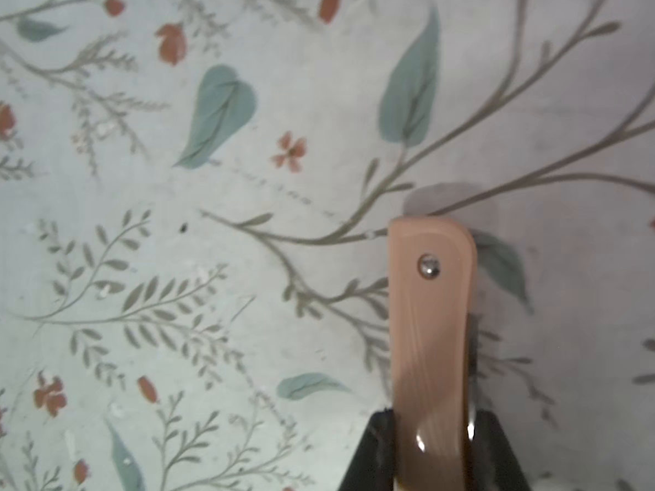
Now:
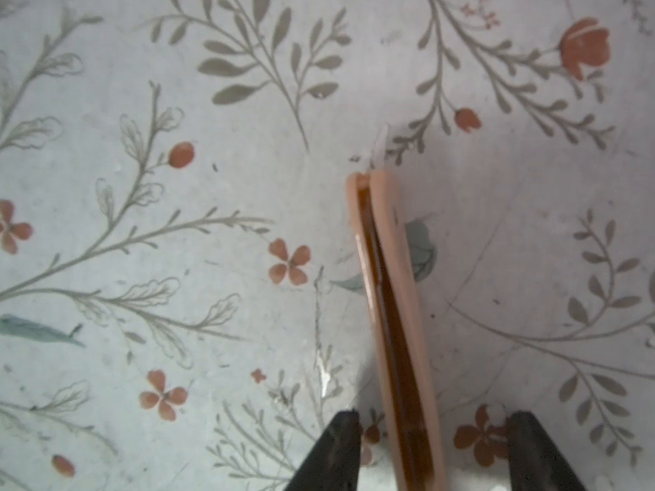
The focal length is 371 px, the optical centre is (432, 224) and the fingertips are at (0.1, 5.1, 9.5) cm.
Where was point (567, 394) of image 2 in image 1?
[74, 349]
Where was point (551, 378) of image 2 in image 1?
[63, 340]
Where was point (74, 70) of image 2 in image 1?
out of view
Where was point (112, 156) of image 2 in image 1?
out of view
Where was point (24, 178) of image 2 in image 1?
out of view
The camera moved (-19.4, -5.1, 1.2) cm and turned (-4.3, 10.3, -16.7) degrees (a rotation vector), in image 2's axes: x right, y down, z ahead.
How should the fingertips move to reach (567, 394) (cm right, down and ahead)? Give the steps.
In image 1: (74, 349)
Lens distortion: small
Without the rotation = (74, 349) rotated by (4.3, -10.3, 16.7) degrees = (-101, 203)
Disparity in x = -101 - 567 = -668 px
Pixels from centre = -101 - 432 = -533 px
Depth = (focal length * move right - pixels from centre * move ahead) / disparity = (371 * (-19.4) - (-533) * 1.2) / (-668) = (-7197.4 - (-639.6)) / (-668) = -6557.8 / (-668) = 9.8 cm
Right of the camera ~ 3.6 cm
Down from the camera ~ 4.2 cm
From the fingertips = (right, down, depth) - fingertips = (3.6, 4.2, 9.8) - (0.1, 5.1, 9.5) = (3.5, -0.9, 0.3) cm
Would the fingertips close on that exact spot? maybe
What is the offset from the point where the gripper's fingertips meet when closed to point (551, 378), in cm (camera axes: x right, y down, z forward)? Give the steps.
In image 1: (63, 340)
Lens distortion: small
Without the rotation = (63, 340) rotated by (4.3, -10.3, 16.7) degrees = (-115, 188)
Disparity in x = -115 - 551 = -666 px
Pixels from centre = -115 - 432 = -547 px
Depth = (focal length * move right - pixels from centre * move ahead) / disparity = (371 * (-19.4) - (-547) * 1.2) / (-666) = (-7197.4 - (-656.4)) / (-666) = -6541 / (-666) = 9.8 cm
Right of the camera ~ 3.2 cm
Down from the camera ~ 3.8 cm
From the fingertips = (right, down, depth) - fingertips = (3.2, 3.8, 9.8) - (0.1, 5.1, 9.5) = (3.1, -1.3, 0.3) cm
Would the fingertips close on that exact spot? maybe
